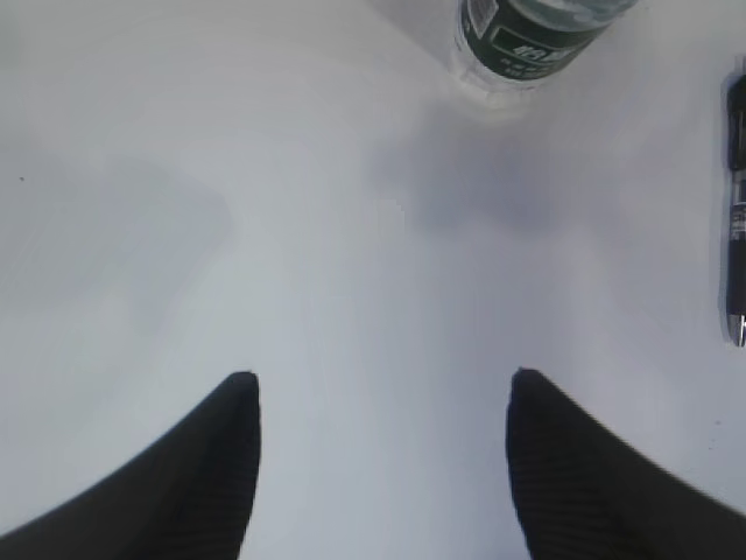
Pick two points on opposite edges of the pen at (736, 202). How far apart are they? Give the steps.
Actual size ≈ 12.8 cm
Endpoints: (736, 82), (736, 343)
Size in the image = 343 - 82 = 261 px
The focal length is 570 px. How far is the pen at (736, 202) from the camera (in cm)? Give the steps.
Distance from the camera = focal length × actual size / size in the image = 570 × 12.8 / 261 = 28.0 cm
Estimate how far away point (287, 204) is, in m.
0.272
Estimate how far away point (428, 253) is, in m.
0.275
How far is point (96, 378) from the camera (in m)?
0.266
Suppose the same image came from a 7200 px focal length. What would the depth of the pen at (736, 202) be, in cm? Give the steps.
Distance from the camera = focal length × actual size / size in the image = 7200 × 12.8 / 261 = 353.1 cm
